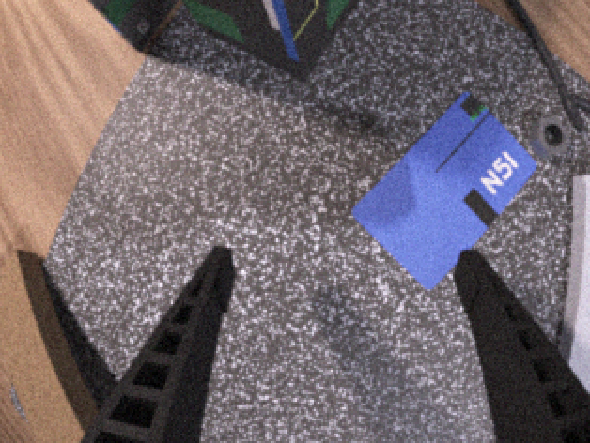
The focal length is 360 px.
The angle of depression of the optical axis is 83°.
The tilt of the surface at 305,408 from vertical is 90°.
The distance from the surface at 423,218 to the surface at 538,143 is 0.07 m.
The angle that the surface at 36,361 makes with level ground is 15°.
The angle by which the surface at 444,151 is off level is 0°.
